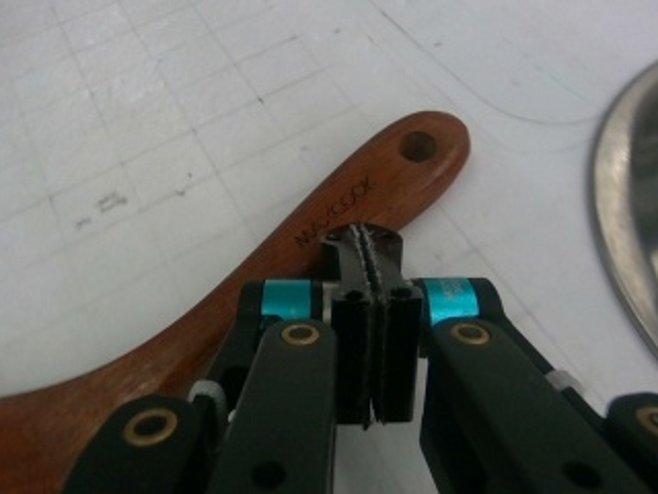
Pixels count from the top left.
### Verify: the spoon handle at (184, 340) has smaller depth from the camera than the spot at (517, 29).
Yes.

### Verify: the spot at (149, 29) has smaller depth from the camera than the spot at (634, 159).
No.

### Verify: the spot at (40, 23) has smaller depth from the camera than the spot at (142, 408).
No.

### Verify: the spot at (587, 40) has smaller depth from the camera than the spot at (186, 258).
No.

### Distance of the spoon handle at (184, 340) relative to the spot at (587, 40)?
About 15.3 centimeters.

